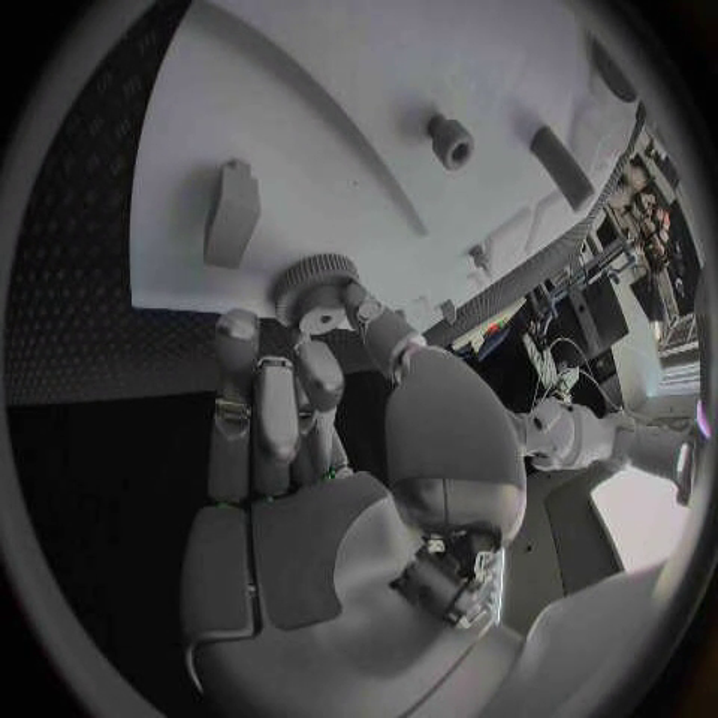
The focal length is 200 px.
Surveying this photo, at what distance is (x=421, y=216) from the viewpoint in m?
0.096

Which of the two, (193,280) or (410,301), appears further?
(410,301)

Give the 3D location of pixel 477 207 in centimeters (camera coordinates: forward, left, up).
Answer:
(11.0, -8.7, 8.5)

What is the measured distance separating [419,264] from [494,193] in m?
0.075

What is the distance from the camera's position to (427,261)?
15.8 cm

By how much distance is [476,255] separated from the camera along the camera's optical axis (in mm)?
161

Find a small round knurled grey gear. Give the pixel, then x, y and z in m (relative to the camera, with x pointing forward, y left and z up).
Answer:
(314, 289), at (0.116, 0.023, 0.033)

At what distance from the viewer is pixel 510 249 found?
0.174 metres

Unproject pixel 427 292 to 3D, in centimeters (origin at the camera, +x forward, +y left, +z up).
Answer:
(21.5, -8.3, 6.0)

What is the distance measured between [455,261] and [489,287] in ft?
0.656

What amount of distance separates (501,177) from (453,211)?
40 mm

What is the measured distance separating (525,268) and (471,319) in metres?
0.204

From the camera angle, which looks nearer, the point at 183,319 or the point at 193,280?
the point at 193,280

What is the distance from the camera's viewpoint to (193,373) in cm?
15.9

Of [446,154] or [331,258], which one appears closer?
[446,154]

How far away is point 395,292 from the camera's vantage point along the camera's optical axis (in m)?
0.188

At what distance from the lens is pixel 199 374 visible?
0.166 meters

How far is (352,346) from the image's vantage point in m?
0.280

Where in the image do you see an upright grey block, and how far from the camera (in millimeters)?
[231,214], 44 millimeters
